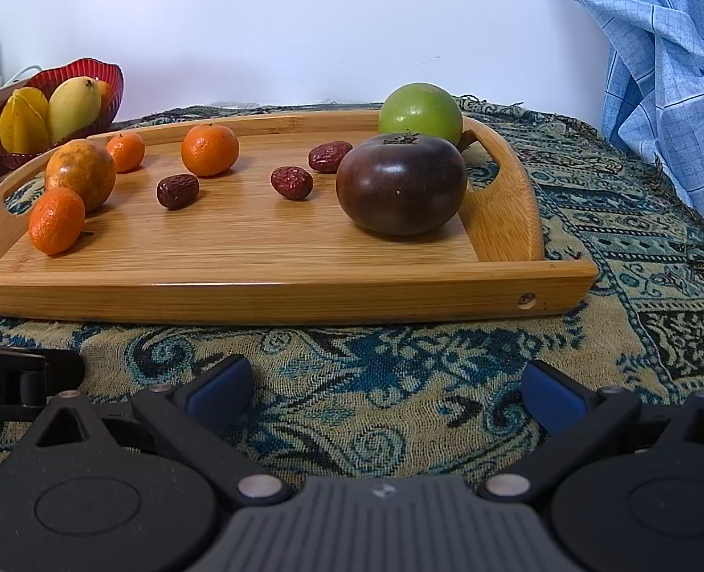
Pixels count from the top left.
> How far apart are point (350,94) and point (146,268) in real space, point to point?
52.8 cm
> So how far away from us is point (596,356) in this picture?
15.1 cm
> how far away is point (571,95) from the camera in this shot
59.8 cm
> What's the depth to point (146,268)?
19.7 cm
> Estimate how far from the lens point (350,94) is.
62.6 cm
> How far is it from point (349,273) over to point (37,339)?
15.9 cm
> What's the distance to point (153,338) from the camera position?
16.5 cm
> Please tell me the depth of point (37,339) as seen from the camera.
16.7 cm
